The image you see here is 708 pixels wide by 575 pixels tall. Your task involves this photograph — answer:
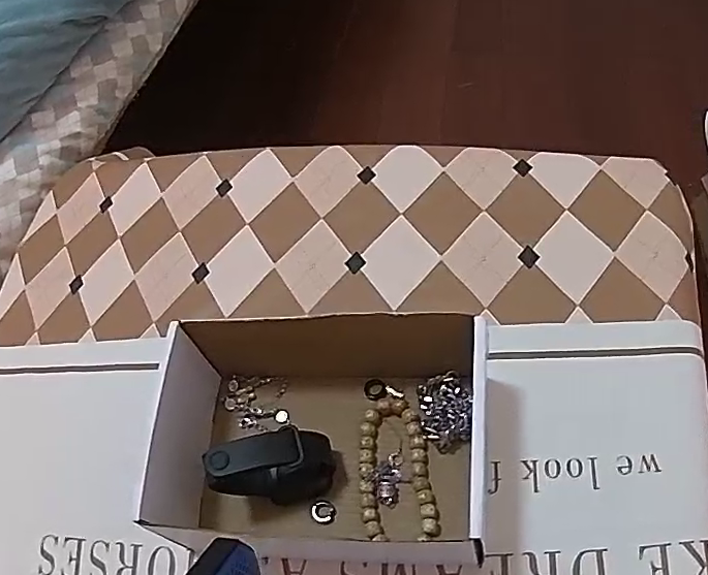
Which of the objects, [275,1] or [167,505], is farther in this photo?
[275,1]

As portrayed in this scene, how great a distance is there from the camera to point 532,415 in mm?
369

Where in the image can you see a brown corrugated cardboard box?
(322, 432)

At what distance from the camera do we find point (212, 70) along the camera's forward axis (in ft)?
4.742

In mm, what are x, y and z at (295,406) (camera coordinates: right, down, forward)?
(-39, 74, 403)

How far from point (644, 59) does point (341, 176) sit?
104.0 centimetres

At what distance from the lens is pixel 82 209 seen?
1.843ft

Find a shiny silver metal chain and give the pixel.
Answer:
(449, 411)

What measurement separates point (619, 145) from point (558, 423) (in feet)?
2.936

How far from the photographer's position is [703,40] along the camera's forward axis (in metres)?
1.253

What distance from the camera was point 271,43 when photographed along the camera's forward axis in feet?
4.798

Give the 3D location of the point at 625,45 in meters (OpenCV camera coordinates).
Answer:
(0.571, -0.560, 1.265)

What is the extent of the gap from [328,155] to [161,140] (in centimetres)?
92.4

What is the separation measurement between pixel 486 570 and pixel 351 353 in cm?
14.8

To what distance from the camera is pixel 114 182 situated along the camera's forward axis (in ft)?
1.865

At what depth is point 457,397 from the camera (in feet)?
1.243

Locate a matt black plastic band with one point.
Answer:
(271, 462)

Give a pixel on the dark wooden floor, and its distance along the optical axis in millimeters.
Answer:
(478, 3), 1430 millimeters

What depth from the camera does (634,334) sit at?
15.12 inches

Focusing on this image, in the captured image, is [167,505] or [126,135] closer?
[167,505]

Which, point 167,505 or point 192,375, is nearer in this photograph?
point 167,505
